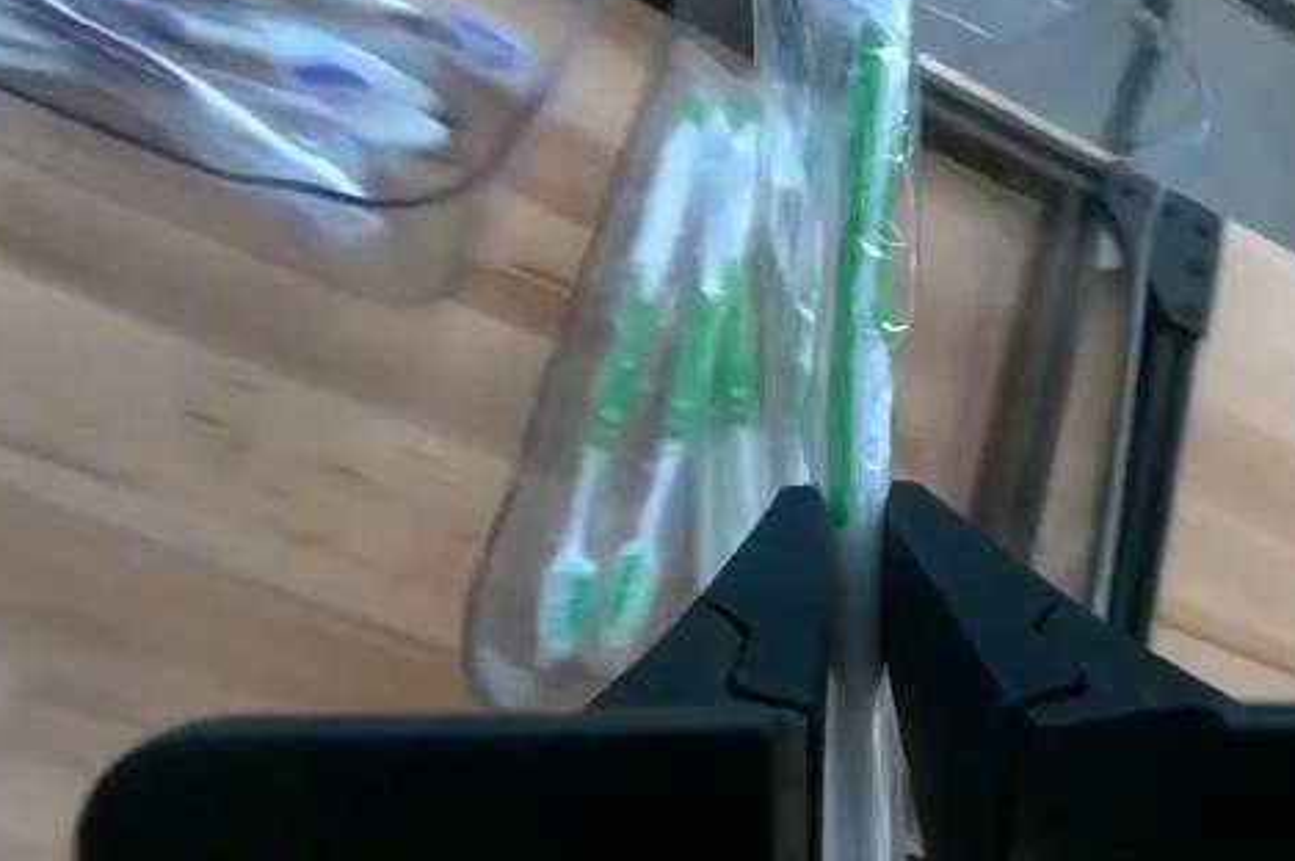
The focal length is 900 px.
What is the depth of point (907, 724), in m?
0.084
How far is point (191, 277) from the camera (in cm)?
27.3
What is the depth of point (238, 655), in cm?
25.3
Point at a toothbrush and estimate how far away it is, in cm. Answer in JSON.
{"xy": [572, 575], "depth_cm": 27.9}
